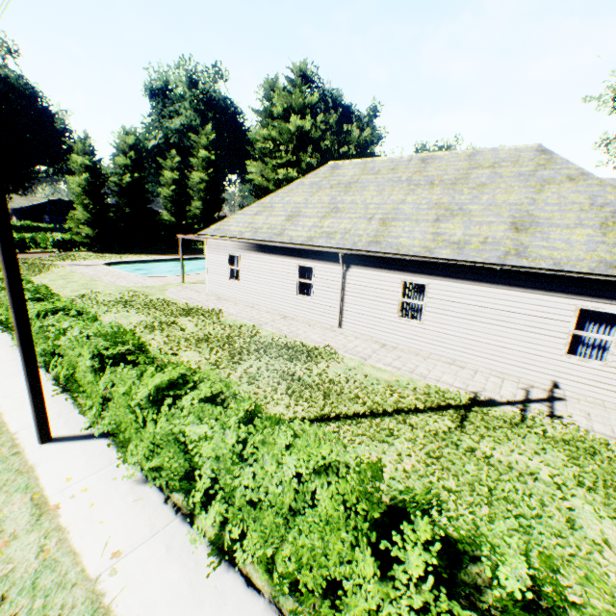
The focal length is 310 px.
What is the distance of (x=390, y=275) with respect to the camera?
11.7 metres

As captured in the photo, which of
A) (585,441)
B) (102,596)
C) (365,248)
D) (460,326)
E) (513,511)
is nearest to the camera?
(102,596)

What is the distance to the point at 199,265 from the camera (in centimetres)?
3619

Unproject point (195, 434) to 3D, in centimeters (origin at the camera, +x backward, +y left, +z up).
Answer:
(-406, 148, -167)

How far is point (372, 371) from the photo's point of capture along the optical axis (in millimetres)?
9609

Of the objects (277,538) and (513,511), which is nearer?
(277,538)

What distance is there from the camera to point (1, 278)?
39.1 ft

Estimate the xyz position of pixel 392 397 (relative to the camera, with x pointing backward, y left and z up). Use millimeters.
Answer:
(-8133, -2224, -2376)

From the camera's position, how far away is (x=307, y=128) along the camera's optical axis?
4003 cm

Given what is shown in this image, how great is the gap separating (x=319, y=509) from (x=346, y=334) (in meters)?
9.87

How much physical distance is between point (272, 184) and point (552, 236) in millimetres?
40394

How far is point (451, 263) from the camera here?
9859 millimetres

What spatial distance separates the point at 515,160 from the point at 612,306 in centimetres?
708

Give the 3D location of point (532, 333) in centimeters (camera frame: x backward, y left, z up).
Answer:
(-925, -675, -77)

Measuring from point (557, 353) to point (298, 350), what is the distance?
778 centimetres

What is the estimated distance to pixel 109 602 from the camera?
3455mm

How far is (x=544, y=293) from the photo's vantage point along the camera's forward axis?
8906 mm

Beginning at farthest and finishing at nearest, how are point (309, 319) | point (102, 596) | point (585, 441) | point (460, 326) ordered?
point (309, 319)
point (460, 326)
point (585, 441)
point (102, 596)

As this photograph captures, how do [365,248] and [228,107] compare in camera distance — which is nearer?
[365,248]

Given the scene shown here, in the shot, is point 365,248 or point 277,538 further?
point 365,248

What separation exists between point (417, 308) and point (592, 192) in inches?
251

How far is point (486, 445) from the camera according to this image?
21.1ft

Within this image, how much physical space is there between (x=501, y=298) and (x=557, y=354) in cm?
215
